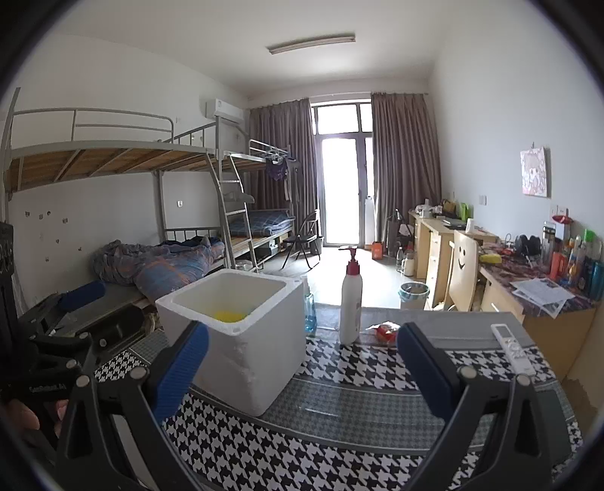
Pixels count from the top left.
Operator: Could you check if point (241, 104) is closer to the camera than 2 metres?
[A] Yes
[B] No
Robot: [B]
Operator: So which is further, point (355, 124) or point (259, 242)?
[A] point (355, 124)
[B] point (259, 242)
Robot: [A]
Operator: Quick one: depth of point (459, 313)?
[A] 1.65 metres
[B] 0.91 metres
[C] 0.50 metres
Robot: [C]
Operator: Point (459, 313) and point (241, 104): distance?
[A] 10.03 metres
[B] 4.67 metres
Robot: [B]
Operator: Is point (436, 82) more in the foreground than point (426, 133)?
[A] No
[B] Yes
Robot: [B]
Operator: Let me know whether point (196, 210) is farther from the camera than 2 metres.
[A] Yes
[B] No
Robot: [A]
